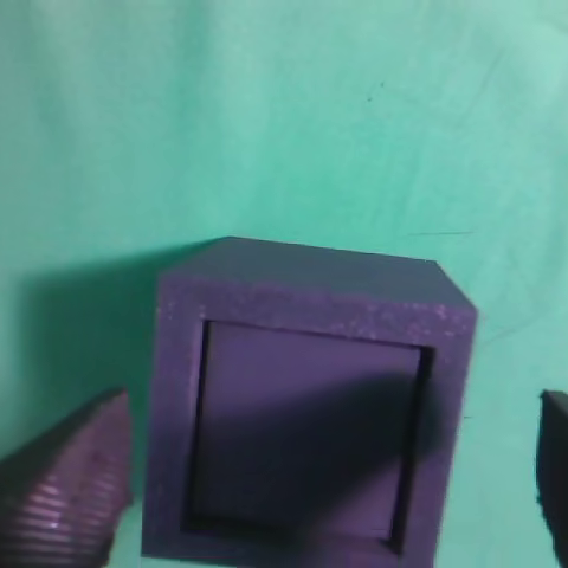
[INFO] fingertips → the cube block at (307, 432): 5.0 cm.
